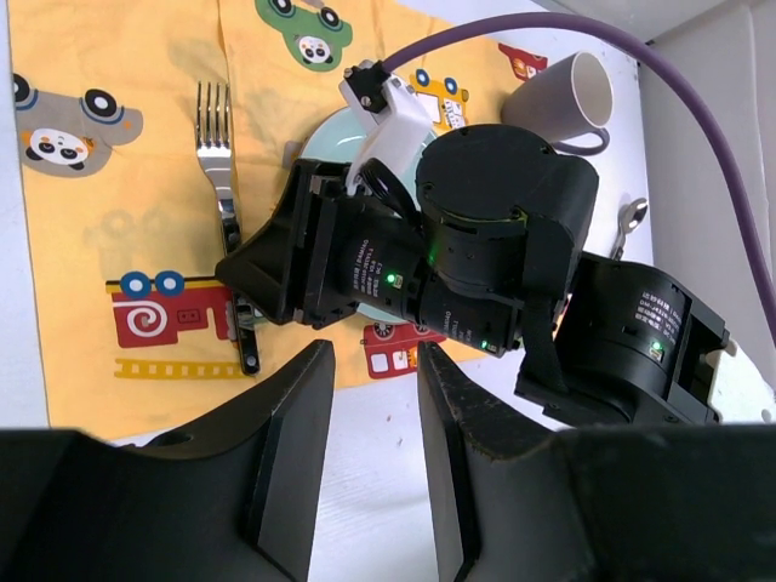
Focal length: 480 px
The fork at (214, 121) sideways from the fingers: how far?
12.5 cm to the left
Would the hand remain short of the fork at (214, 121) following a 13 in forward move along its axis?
No
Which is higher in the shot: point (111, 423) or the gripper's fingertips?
The gripper's fingertips
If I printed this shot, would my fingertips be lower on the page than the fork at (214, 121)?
Yes
